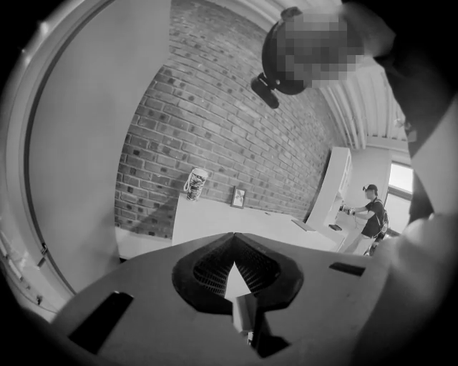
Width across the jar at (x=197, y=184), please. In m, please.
0.093

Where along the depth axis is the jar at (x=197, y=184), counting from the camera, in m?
0.558

